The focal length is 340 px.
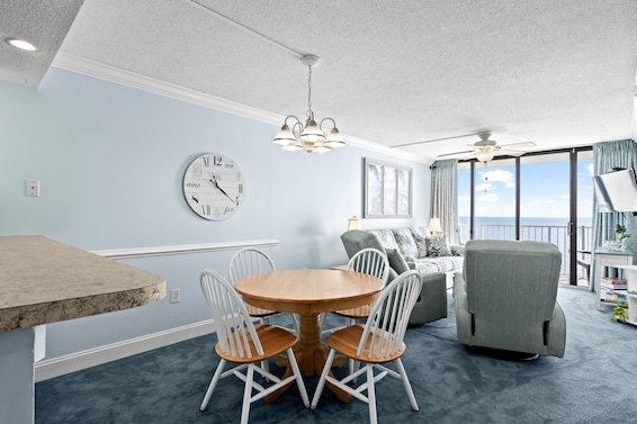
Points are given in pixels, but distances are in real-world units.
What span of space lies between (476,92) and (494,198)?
494cm

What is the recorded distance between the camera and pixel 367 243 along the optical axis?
142 inches

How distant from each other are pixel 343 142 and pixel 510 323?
6.33ft

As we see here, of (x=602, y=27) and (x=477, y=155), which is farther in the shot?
(x=477, y=155)

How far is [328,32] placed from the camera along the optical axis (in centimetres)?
216

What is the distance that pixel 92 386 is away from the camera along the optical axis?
240cm

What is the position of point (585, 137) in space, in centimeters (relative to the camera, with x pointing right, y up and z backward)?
(383, 106, -479)

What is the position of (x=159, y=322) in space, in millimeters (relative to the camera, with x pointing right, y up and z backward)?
(-1406, -978, -3100)

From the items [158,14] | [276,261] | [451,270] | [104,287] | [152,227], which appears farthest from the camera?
[451,270]

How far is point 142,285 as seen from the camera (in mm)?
748

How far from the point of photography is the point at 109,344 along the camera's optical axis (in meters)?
2.80

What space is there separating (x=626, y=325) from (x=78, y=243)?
17.4ft

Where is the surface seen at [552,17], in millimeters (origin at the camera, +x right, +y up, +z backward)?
(1355, 1127, -1948)

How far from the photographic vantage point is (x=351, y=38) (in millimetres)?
2242

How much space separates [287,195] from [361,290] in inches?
86.4

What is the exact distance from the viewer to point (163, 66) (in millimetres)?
2746

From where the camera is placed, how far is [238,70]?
9.17 feet

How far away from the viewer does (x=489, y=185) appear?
6850 millimetres

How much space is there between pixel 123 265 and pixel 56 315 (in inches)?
14.0

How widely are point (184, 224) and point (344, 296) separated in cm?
188

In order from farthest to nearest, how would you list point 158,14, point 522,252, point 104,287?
point 522,252 > point 158,14 > point 104,287

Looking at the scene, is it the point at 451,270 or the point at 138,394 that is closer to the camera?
the point at 138,394

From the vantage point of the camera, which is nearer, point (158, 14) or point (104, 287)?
point (104, 287)
